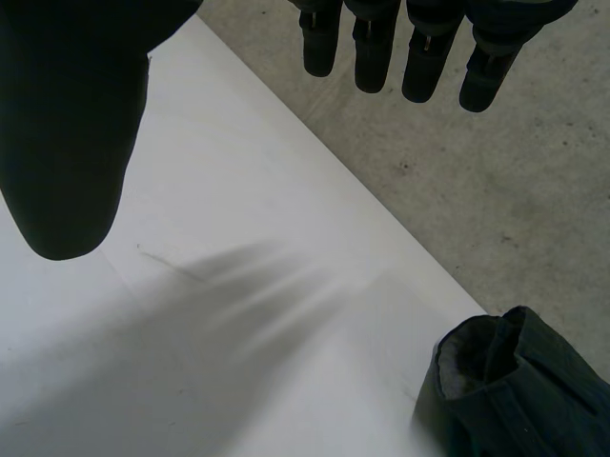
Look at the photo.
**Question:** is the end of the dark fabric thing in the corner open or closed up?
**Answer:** the end of it is open.

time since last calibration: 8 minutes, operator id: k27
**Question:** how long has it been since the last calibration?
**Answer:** it's been 8 minutes since the last calibration.

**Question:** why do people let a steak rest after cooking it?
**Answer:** resting helps the meat hold onto its juices when you cut it.

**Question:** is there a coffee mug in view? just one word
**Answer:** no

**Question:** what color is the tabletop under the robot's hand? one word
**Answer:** white

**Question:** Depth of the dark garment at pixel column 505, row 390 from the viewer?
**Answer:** 9.1 inches

